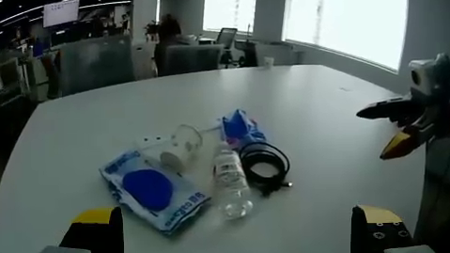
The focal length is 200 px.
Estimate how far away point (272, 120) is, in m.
0.644
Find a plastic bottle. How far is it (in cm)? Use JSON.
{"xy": [233, 194], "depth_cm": 30.3}
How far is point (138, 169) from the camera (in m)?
0.348
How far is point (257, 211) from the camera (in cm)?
31.9
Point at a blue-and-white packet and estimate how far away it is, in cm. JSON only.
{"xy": [187, 200], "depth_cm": 30.1}
